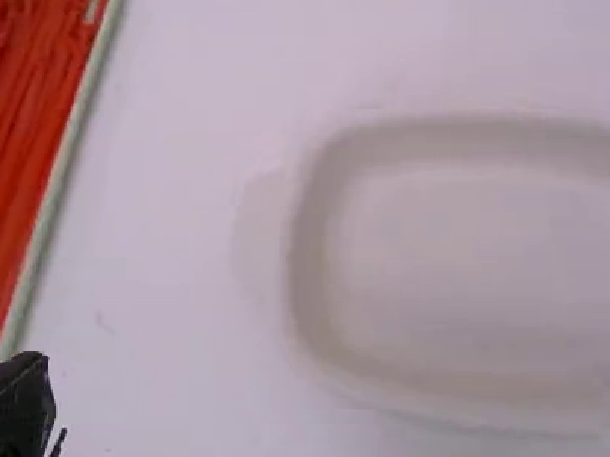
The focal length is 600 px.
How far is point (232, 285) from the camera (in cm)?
32.2
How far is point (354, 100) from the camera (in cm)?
35.5
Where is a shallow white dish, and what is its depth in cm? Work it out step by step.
Position in the image: (480, 267)
Endpoints: (497, 117), (497, 425)
Span in pixels = 425 - 117 = 308 px
True span ≈ 14.4 cm
Distance = focal length · true span / span in pixels = 600 · 14.4 / 308 = 28.1 cm
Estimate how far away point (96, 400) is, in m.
0.310
